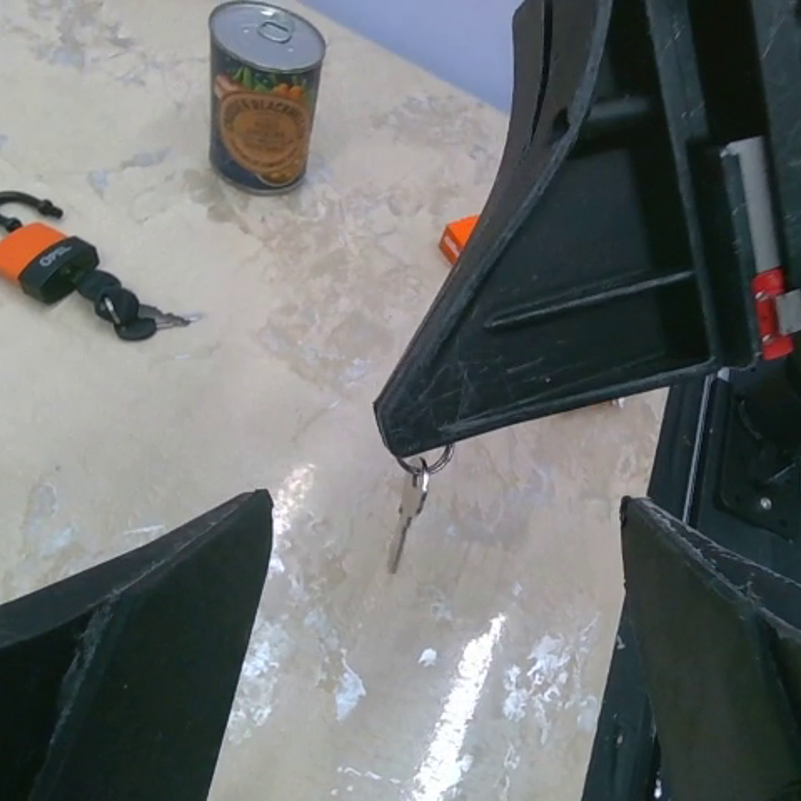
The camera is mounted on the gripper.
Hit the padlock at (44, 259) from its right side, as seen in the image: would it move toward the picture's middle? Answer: no
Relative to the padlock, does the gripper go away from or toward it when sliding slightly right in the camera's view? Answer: away from
